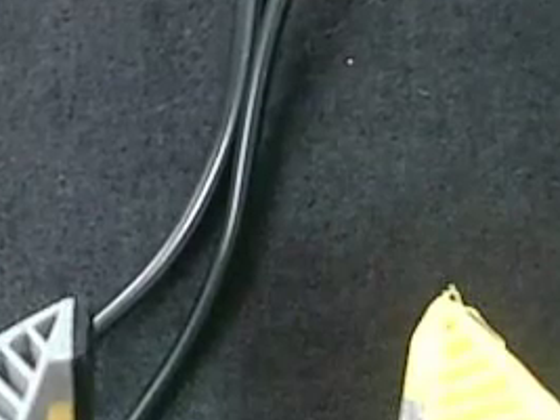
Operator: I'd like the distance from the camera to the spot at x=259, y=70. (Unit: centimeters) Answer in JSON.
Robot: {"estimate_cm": 14.7}
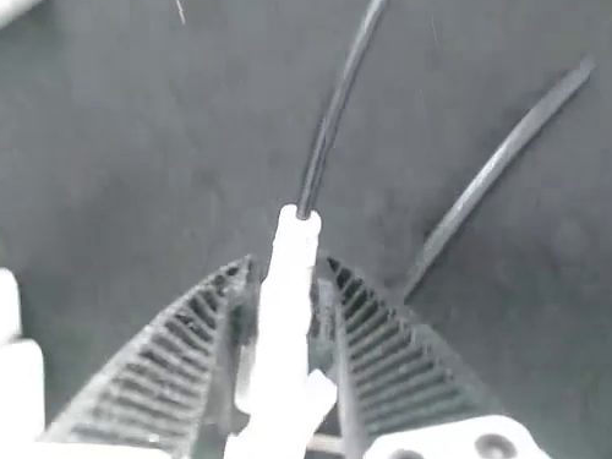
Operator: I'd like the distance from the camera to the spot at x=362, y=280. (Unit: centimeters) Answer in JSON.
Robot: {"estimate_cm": 11.8}
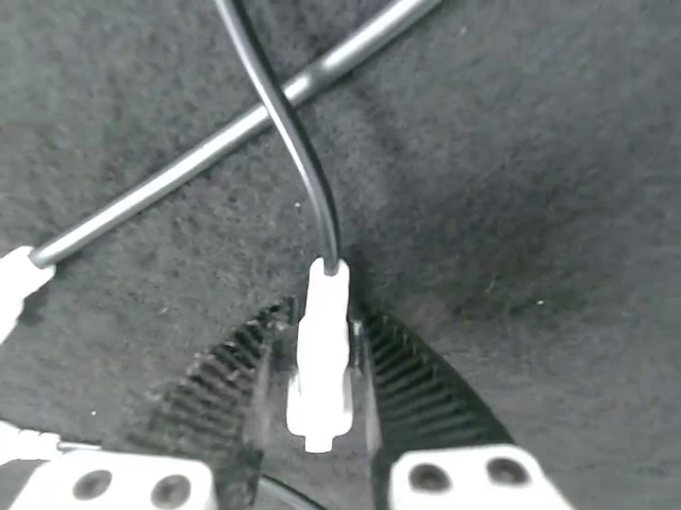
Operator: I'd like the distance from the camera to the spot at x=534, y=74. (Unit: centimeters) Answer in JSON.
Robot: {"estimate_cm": 8.5}
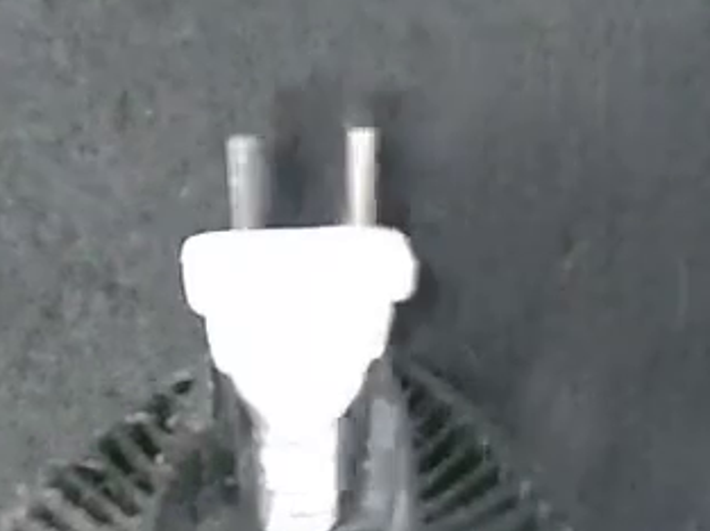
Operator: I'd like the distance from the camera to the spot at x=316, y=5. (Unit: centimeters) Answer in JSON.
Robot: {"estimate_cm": 11.2}
